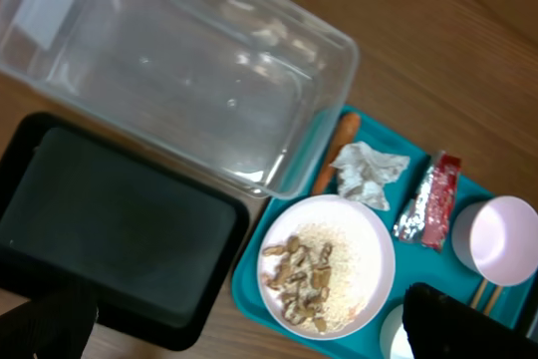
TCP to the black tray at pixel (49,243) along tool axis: 22.9cm
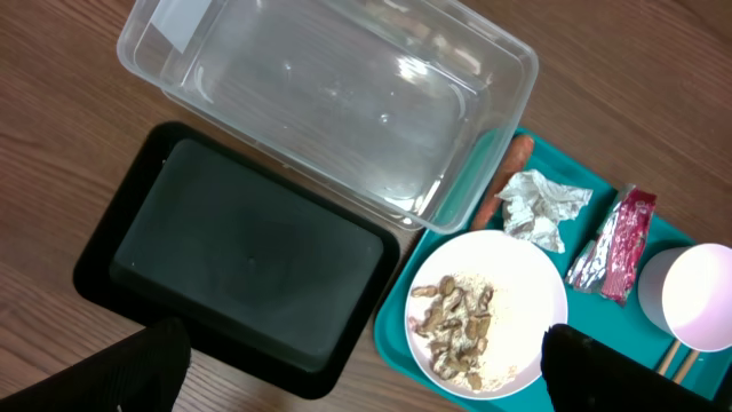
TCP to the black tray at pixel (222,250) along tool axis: 25.7cm
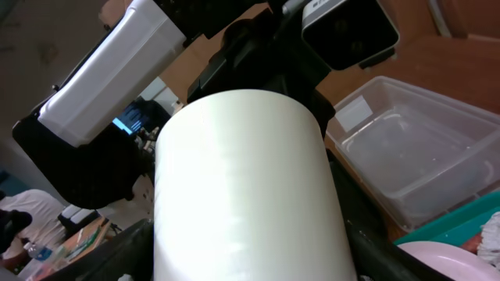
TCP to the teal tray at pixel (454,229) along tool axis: 21.1cm
